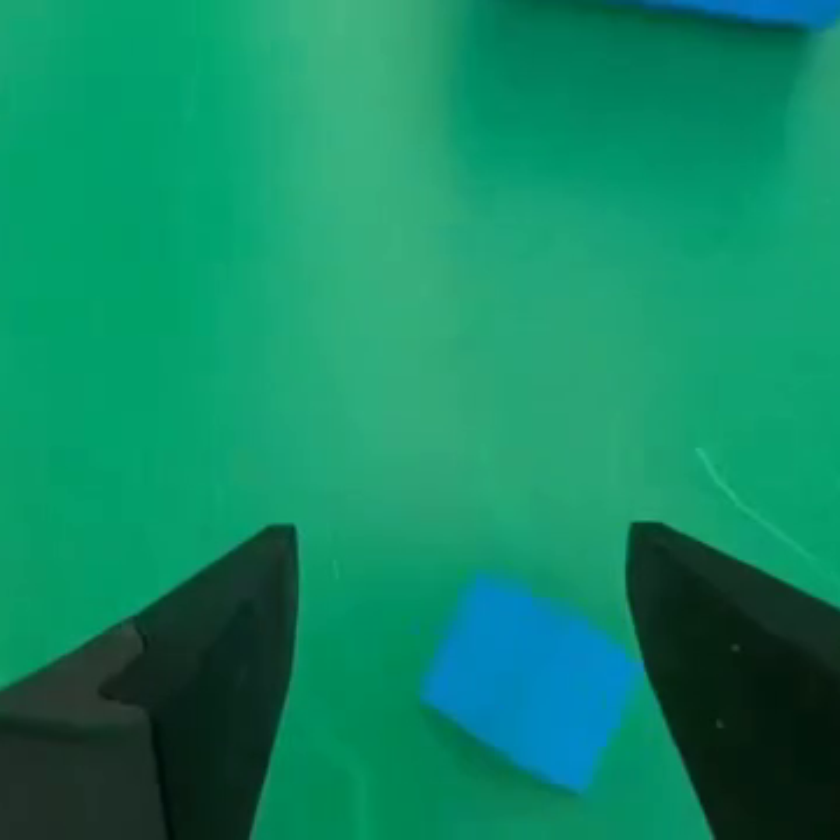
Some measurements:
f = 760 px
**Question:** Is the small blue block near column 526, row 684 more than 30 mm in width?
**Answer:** Yes

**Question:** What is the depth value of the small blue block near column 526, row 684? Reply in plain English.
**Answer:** From where the picture was taken, the small blue block near column 526, row 684 is about 162 mm away.

